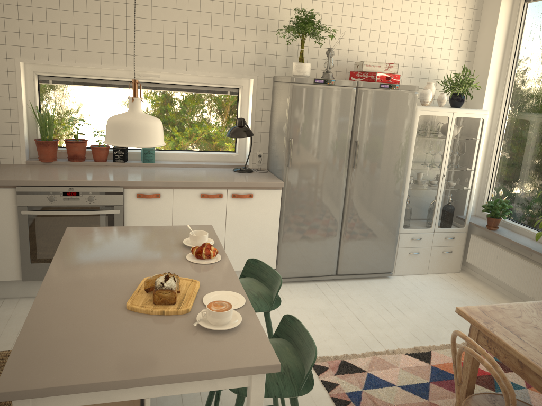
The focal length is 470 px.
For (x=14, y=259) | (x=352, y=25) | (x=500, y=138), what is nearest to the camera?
(x=14, y=259)

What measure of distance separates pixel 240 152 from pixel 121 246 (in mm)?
2191

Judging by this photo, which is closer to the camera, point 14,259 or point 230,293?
point 230,293

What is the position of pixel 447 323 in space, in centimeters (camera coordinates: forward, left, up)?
(361, -136, -95)

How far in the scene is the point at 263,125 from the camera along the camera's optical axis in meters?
4.21

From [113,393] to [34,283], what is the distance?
8.29 feet

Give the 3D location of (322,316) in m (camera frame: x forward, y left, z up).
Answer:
(3.57, -0.39, -0.89)

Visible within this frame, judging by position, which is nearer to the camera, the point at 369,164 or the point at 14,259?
the point at 14,259

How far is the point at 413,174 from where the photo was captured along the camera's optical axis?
423 cm

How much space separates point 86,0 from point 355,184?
8.51 feet

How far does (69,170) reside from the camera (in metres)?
3.65

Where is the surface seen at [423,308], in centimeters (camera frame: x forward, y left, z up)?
(382, -124, -89)

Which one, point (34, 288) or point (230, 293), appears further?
point (34, 288)

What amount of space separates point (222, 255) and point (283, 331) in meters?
0.51

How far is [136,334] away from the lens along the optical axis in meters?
1.56

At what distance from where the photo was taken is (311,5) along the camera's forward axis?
4057 millimetres

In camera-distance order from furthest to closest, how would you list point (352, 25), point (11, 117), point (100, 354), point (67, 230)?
point (352, 25) > point (11, 117) > point (67, 230) > point (100, 354)

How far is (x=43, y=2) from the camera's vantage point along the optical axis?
3.52m

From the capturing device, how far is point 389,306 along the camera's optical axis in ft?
12.6

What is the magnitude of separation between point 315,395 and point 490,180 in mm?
3032

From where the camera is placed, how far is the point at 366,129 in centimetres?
392

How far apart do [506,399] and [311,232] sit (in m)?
2.44

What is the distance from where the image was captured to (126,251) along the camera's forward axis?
227 centimetres
